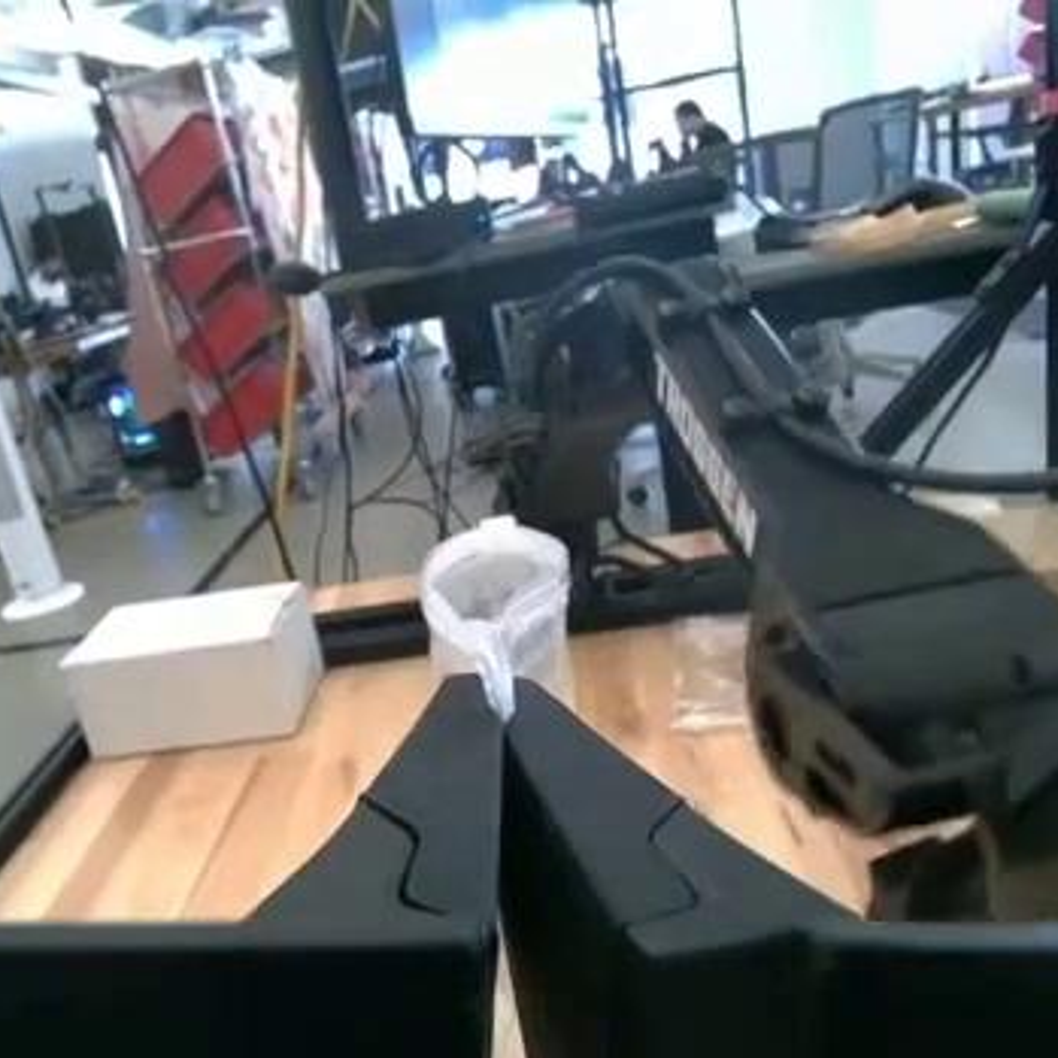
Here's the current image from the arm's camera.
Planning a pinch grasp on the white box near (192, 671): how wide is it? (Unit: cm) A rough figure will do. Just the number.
11
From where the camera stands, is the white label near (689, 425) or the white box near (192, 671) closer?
white label
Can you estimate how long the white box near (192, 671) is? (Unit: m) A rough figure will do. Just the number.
0.18
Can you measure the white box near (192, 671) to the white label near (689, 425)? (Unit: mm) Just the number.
446
